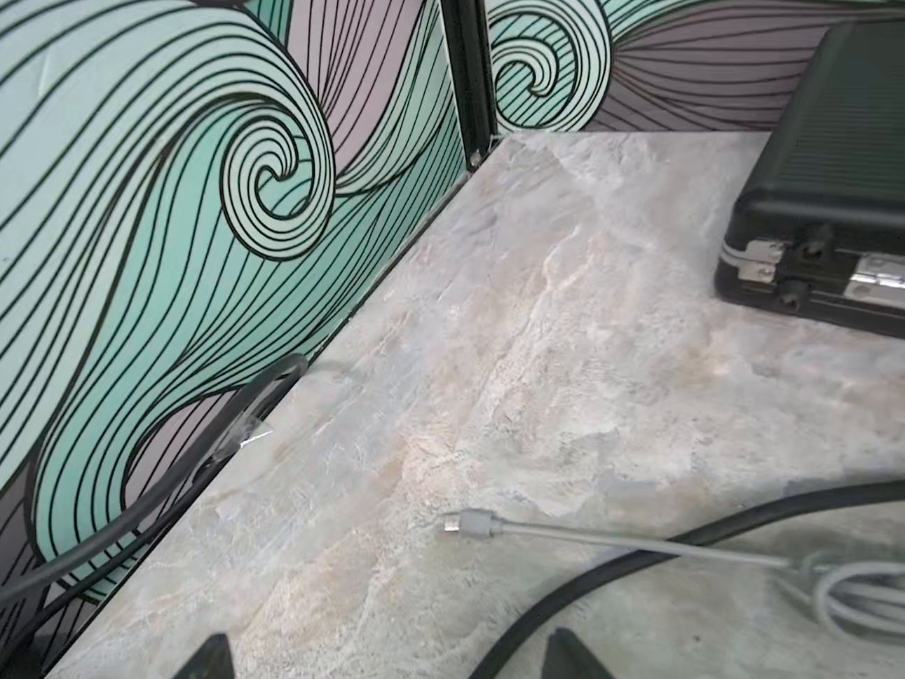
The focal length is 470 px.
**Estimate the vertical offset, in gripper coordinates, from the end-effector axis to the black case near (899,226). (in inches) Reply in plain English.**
In the gripper's own frame, the vertical correction needed to align with the black case near (899,226) is 2.1 inches up.

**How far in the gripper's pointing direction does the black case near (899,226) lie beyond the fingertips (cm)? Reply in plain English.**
The forward distance from the fingertips along the approach axis to the black case near (899,226) is 13.8 centimeters.

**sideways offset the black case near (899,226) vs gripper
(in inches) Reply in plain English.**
Taken left-right from the claw, the black case near (899,226) is located 8.3 inches right.

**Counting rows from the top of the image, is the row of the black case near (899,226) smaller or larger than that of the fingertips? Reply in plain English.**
The row number is smaller for the black case near (899,226).

